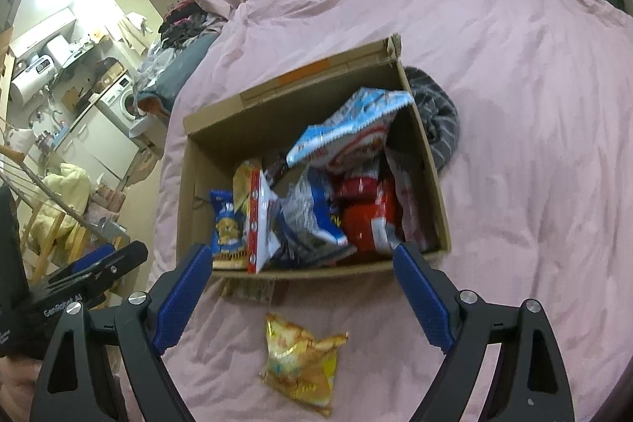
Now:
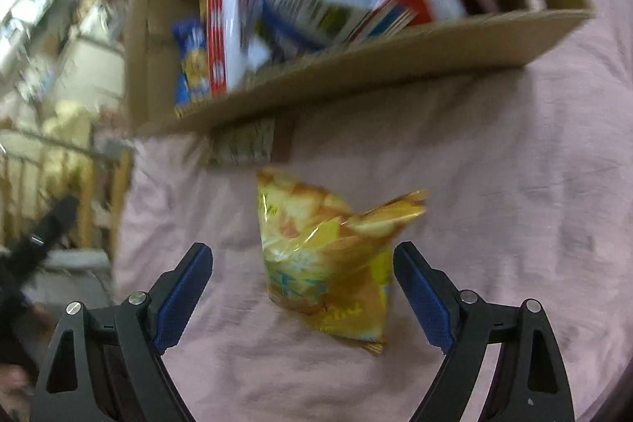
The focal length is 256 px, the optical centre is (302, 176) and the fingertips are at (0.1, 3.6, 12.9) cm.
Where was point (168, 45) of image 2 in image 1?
[206, 204]
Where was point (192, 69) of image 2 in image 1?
[223, 229]
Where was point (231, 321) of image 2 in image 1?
[230, 396]
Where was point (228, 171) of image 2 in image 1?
[240, 303]
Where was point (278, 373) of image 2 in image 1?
out of view
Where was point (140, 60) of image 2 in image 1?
[188, 216]
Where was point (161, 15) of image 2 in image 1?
[204, 181]
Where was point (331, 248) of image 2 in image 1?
[302, 353]
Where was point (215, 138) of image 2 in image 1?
[233, 280]
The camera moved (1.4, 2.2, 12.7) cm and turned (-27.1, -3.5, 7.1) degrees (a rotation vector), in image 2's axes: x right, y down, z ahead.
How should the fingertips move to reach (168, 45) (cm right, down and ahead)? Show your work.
In image 1: (206, 204)
Lens distortion: too large to triangulate
Estimated depth ≈ 19.7 cm
Right of the camera ≈ -12.9 cm
Down from the camera ≈ -12.6 cm
From the fingertips = (right, down, depth) − fingertips = (-12.9, -12.6, 19.7) − (0.1, 3.6, 12.9) = (-13.0, -16.2, 6.8) cm
Between the fingers? no
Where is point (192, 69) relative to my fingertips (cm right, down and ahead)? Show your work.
In image 1: (223, 229)
Lens distortion: too large to triangulate
Estimated depth ≈ 19.9 cm
Right of the camera ≈ -9.8 cm
Down from the camera ≈ -9.5 cm
From the fingertips = (right, down, depth) − fingertips = (-9.8, -9.5, 19.9) − (0.1, 3.6, 12.9) = (-9.9, -13.1, 7.0) cm
Between the fingers? no
